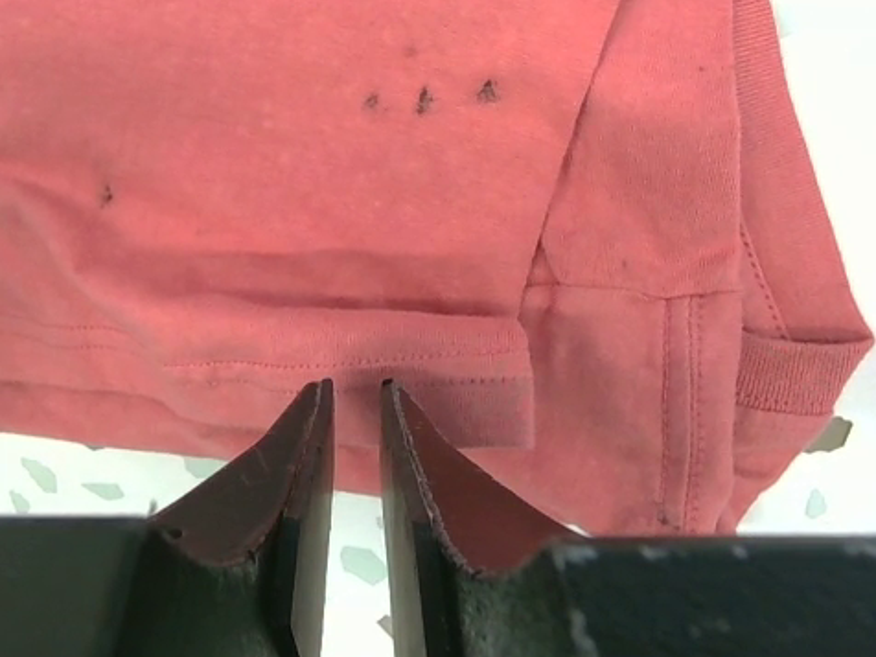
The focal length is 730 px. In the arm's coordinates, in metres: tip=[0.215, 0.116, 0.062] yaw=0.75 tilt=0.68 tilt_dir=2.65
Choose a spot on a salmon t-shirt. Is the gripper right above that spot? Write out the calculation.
Salmon t-shirt: at (188, 140)
Where the gripper would land: (374, 373)
Offset right in the picture ≈ -0.060 m
Offset up in the picture ≈ 0.052 m
Picture right, in the arm's axes = (cos(yaw), sin(yaw)) = (cos(0.75), sin(0.75)) = (0.732, 0.682)
Picture up, in the arm's axes = (-sin(yaw), cos(yaw)) = (-0.682, 0.732)
Move = offset right × picture right + offset up × picture up = -0.060 × (0.732, 0.682) + 0.052 × (-0.682, 0.732) = (-0.079, -0.003) m
Target = tip + move = (0.215, 0.116) + (-0.079, -0.003) = (0.136, 0.113) m
Length of the move = √((-0.079)² + (-0.003)²) = 0.079 m
Lined up (within 0.02 m)? 0.079 ≥ 0.02, so no
